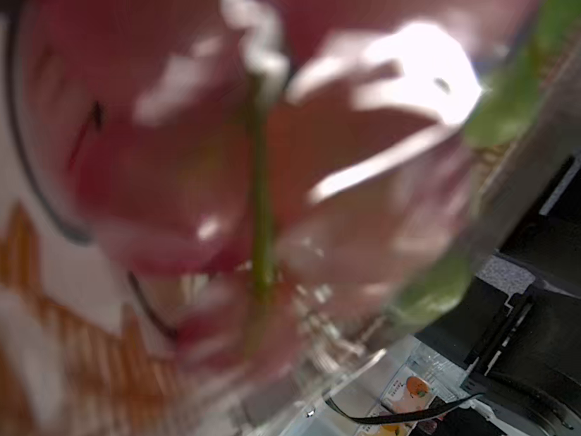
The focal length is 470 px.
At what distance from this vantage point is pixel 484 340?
37.6 centimetres

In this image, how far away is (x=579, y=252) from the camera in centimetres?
20.3

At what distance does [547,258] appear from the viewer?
8.27 inches

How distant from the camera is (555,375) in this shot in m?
0.346

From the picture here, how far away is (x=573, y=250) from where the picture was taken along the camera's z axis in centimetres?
20.5
